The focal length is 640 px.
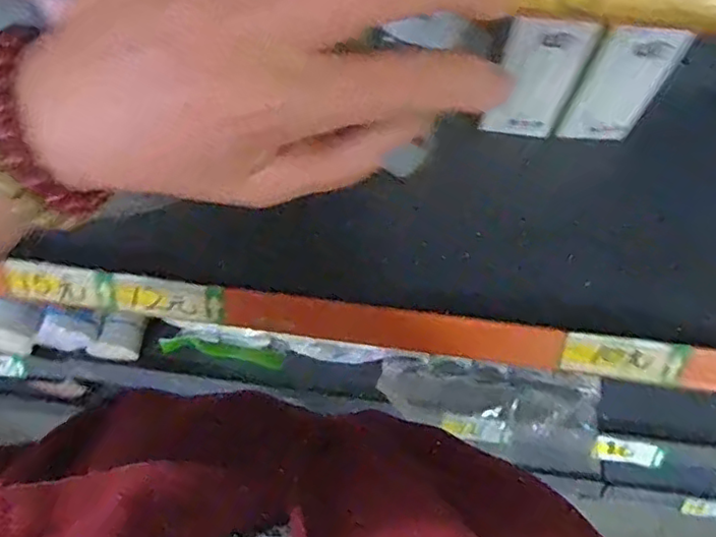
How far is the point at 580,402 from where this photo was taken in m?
0.83

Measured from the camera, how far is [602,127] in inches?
23.56

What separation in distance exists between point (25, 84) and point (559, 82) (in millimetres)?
457

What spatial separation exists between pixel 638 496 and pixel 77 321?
111.8 centimetres

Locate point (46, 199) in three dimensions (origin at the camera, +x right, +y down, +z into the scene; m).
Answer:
(-0.102, -0.022, 0.205)

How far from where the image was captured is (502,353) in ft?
1.75

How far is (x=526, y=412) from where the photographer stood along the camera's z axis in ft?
2.81

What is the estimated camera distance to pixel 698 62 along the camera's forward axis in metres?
0.64

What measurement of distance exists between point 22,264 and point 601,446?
29.77 inches

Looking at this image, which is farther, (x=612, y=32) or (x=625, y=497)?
(x=625, y=497)

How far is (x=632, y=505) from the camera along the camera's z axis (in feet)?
4.36

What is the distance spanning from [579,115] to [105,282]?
1.427ft

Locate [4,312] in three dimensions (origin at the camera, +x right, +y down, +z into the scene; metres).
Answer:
(-0.497, 0.062, 0.877)

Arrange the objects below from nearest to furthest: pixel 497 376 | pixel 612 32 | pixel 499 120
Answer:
pixel 612 32 → pixel 499 120 → pixel 497 376

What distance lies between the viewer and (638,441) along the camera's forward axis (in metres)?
0.87

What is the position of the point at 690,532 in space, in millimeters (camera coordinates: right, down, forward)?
(653, 521, 1309)

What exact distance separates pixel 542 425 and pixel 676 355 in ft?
1.21

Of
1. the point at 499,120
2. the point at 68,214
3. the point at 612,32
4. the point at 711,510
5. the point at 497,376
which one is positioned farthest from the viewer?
the point at 711,510

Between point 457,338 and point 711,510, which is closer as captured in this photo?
point 457,338

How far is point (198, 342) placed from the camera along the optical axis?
2.933ft

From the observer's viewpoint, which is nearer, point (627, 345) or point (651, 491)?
point (627, 345)

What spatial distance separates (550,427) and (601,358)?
1.216 ft

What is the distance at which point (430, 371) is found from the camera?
2.766 ft
